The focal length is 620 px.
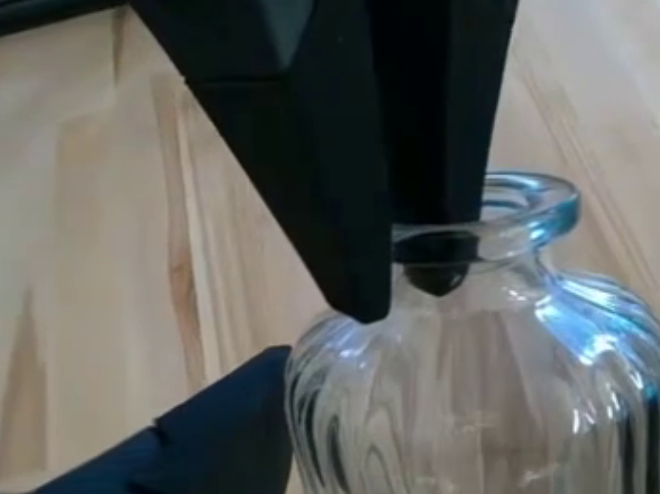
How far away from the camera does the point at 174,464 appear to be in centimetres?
6.6

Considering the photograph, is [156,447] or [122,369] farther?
[122,369]

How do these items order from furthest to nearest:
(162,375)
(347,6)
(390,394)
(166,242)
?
(166,242)
(162,375)
(390,394)
(347,6)

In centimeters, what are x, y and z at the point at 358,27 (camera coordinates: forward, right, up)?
(6.3, 0.3, 2.2)

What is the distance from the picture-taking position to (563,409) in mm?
76

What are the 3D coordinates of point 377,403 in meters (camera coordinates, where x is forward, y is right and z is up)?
(0.083, 0.007, -0.021)

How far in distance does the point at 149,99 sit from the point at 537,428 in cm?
44.5

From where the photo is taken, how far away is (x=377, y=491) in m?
0.084

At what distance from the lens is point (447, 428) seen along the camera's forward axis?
0.260ft

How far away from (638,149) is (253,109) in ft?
1.210

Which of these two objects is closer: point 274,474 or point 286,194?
point 286,194

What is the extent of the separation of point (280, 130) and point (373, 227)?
17 mm

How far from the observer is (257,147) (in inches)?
2.86

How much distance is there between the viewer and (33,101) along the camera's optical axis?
1.625 feet

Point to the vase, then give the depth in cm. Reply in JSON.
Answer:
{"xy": [478, 398], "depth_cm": 7.9}

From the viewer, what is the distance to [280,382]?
9.6 centimetres

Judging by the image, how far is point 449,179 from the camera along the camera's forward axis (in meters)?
0.075
